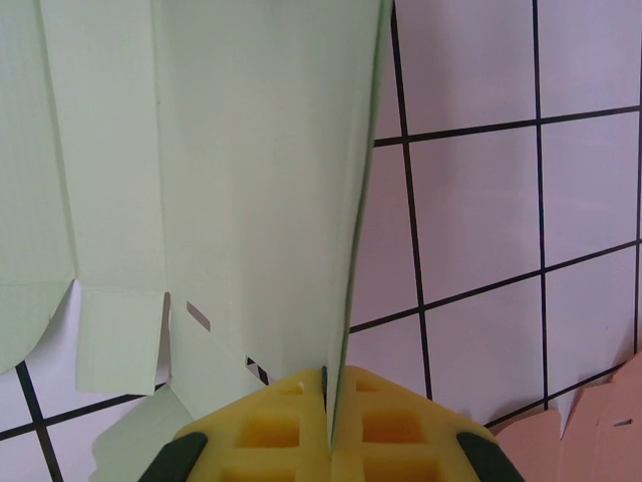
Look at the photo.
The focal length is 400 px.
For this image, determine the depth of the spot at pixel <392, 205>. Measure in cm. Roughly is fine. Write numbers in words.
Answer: twenty-two centimetres
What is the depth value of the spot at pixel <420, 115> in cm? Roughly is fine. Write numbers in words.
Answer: twenty-two centimetres
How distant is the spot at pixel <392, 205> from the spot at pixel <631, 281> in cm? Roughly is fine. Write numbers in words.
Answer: twenty-three centimetres
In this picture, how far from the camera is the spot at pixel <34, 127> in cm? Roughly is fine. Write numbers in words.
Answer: fifteen centimetres
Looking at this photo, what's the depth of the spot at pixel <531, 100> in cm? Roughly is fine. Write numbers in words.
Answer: twenty-five centimetres
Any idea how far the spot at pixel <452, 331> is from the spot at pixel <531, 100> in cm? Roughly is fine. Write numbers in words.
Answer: fifteen centimetres
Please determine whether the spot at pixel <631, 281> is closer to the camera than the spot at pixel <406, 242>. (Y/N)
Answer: N
